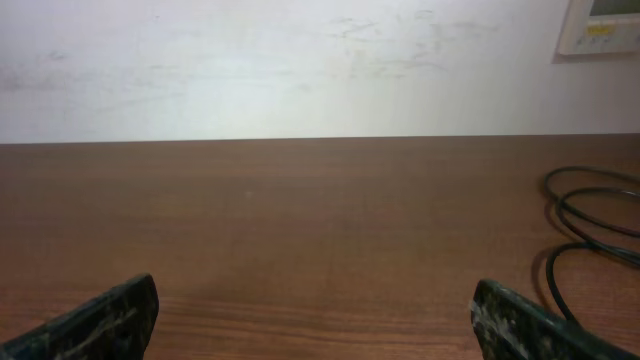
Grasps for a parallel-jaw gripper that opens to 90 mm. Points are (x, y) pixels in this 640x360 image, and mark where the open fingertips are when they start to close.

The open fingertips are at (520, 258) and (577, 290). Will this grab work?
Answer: Yes

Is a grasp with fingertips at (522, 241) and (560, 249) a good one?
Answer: No

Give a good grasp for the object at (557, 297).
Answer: [[530, 271], [564, 281]]

